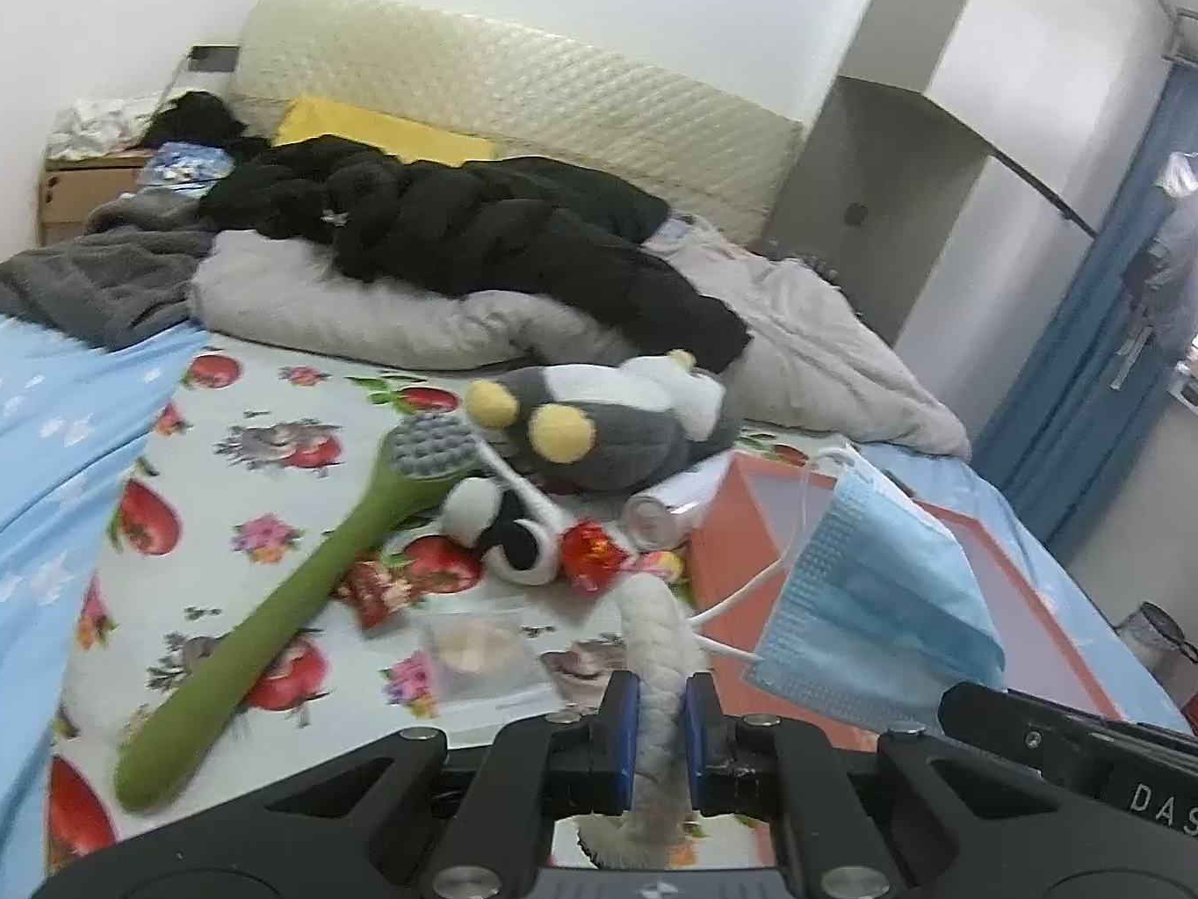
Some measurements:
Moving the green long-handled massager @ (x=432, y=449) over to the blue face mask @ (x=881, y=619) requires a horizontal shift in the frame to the right.
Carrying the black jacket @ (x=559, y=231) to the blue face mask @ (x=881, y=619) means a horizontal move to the right in the frame.
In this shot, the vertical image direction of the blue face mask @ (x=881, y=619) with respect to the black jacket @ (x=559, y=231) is down.
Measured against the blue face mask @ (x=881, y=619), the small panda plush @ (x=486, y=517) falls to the left in the image.
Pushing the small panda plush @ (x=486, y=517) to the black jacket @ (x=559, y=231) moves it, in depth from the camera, farther
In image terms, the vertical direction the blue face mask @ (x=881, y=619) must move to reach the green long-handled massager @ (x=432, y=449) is up.
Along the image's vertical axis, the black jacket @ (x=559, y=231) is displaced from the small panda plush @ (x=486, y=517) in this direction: up.
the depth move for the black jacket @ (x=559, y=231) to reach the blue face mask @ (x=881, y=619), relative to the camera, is closer
